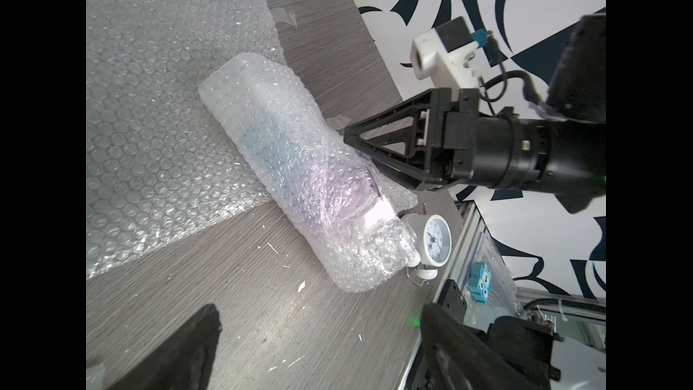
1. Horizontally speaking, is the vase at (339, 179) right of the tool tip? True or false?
True
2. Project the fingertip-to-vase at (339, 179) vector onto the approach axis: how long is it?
4.6 in
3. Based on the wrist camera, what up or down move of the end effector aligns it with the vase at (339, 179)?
Up 0.3 in
